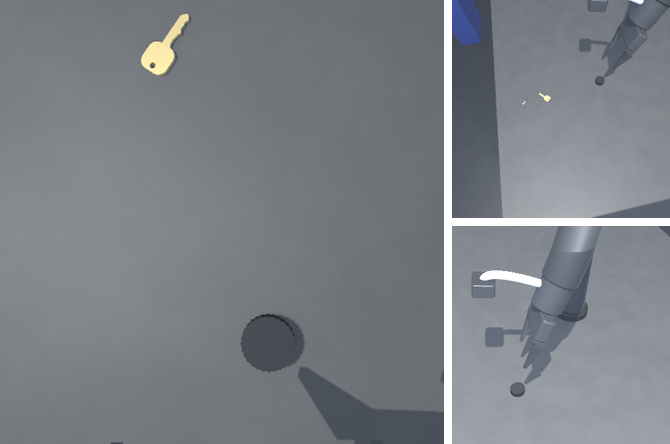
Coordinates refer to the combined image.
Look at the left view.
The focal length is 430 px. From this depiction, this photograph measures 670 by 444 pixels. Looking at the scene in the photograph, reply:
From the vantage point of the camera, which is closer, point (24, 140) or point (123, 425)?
point (123, 425)

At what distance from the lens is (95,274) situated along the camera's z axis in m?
0.279

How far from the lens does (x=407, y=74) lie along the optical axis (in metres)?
0.258

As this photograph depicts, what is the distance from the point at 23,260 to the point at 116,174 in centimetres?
8.6

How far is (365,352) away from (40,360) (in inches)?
8.13

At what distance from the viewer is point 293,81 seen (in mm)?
267

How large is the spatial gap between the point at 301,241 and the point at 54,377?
182 millimetres

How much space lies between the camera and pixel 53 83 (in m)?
0.291

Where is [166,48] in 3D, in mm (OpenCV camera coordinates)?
(-36, -112, 277)

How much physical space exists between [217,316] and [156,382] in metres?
0.057

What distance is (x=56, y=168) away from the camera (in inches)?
11.30

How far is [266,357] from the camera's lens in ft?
0.816

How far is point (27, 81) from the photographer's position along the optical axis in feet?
0.964

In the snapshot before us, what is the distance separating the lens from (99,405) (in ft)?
0.897

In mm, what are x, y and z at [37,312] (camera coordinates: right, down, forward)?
(-122, 60, 283)
